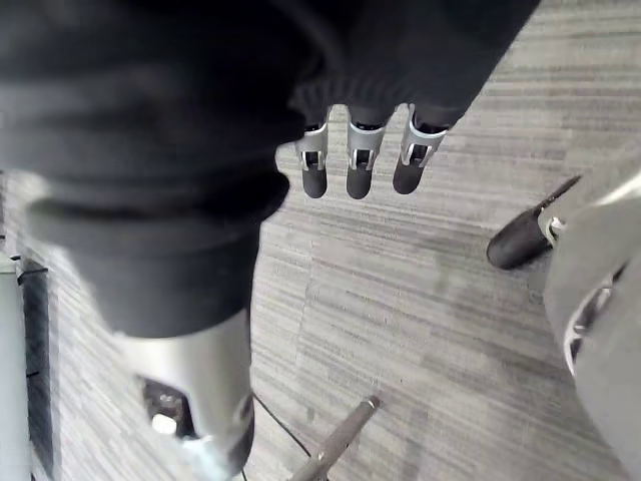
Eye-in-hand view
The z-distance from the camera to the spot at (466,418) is 588 mm.
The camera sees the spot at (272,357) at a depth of 877 mm.
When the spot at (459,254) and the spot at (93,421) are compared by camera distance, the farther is the spot at (93,421).
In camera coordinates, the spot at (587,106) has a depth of 466 mm.
